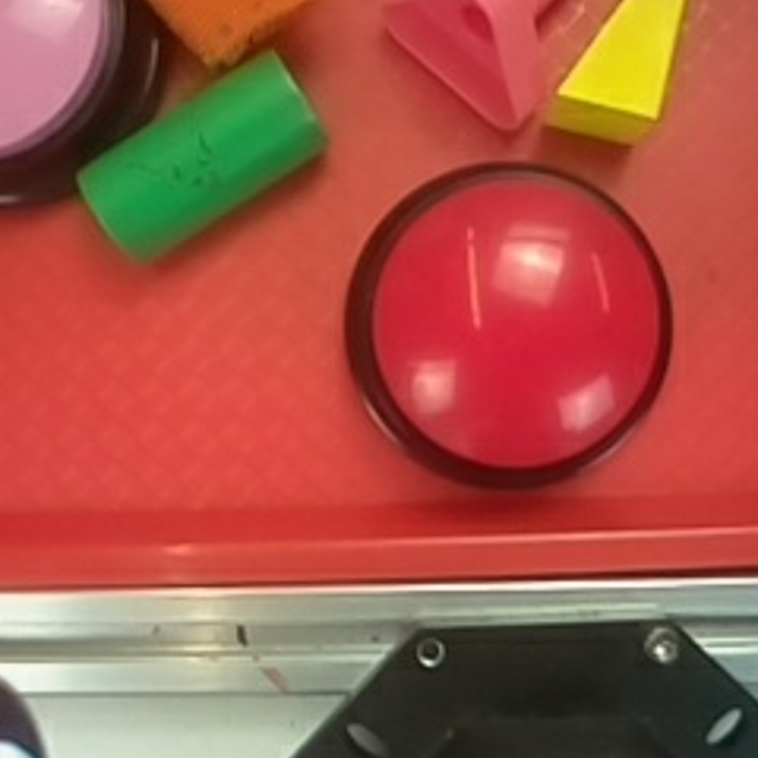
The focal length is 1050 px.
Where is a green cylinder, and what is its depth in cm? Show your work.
Position in the image: (200, 156)
Endpoints: (99, 226), (305, 95)
Size in the image = √((305 - 99)² + (226 - 95)²) = 244 px
Actual size ≈ 6.2 cm
Distance = focal length · actual size / size in the image = 1050 · 6.2 / 244 = 26.7 cm
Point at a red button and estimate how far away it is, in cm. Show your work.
Position in the image: (510, 320)
Endpoints: (345, 326), (671, 326)
Size in the image = 671 - 345 = 326 px
Actual size ≈ 8.5 cm
Distance = focal length · actual size / size in the image = 1050 · 8.5 / 326 = 27.4 cm
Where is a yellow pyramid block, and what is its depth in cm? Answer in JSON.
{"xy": [639, 26], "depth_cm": 26.0}
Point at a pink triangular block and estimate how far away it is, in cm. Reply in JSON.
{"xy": [494, 23], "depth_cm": 24.9}
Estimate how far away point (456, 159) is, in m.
0.289
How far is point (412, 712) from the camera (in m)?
0.265
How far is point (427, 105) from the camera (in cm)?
28.9
